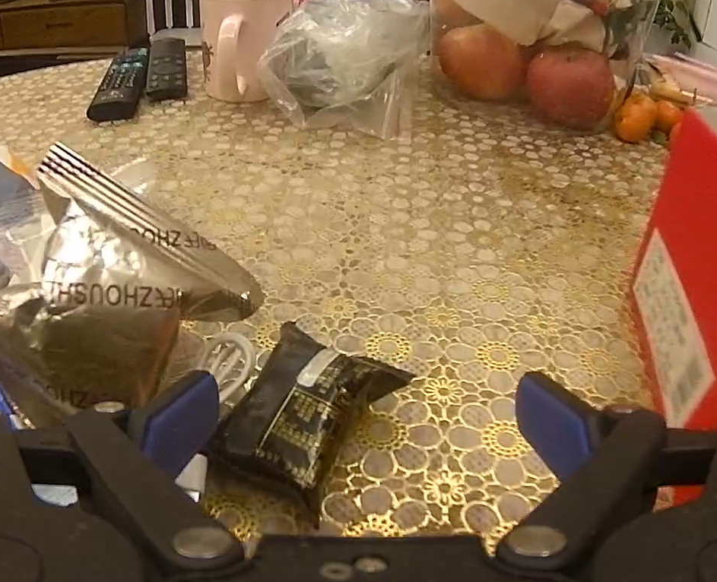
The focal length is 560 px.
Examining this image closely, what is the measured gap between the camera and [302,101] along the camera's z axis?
1.361ft

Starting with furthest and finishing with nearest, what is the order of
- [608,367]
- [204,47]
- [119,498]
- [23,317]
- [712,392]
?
[204,47] > [608,367] > [712,392] > [23,317] > [119,498]

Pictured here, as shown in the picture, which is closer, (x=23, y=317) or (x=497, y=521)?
(x=23, y=317)

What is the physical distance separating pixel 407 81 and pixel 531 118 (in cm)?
12.0

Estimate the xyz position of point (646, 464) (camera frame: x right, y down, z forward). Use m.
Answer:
(0.043, 0.027, 0.074)

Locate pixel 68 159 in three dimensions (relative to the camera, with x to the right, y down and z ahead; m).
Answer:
(-0.101, -0.044, 0.174)

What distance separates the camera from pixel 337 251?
302 millimetres

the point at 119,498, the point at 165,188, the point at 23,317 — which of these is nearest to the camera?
the point at 119,498

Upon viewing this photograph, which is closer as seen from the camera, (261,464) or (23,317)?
(23,317)

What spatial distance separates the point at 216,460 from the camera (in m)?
0.194

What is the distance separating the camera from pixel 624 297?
0.282 meters

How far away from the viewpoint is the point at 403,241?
313mm

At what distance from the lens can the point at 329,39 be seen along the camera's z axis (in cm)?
39.0

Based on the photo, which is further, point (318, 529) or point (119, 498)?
point (318, 529)

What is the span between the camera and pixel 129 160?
373 millimetres

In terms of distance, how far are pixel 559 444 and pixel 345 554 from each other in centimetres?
6.3

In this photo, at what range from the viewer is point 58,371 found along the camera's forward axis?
155 millimetres

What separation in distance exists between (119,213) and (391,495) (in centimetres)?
13.3

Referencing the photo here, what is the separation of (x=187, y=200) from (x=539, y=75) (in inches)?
11.94

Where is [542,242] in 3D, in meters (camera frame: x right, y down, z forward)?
(0.107, -0.027, 0.317)

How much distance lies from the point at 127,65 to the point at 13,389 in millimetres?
426

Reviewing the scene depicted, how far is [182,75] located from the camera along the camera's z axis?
1.567 feet

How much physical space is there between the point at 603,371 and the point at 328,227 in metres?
0.167
